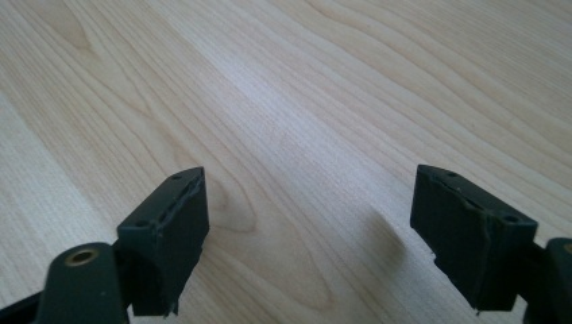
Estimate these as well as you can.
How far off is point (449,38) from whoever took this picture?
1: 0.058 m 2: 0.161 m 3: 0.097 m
2
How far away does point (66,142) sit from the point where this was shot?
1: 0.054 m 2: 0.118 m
2
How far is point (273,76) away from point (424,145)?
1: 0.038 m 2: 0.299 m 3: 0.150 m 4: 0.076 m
4
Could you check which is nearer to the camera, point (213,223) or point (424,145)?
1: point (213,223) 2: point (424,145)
1
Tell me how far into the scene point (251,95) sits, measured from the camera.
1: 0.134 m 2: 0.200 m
1
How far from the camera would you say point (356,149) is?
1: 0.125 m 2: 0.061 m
1
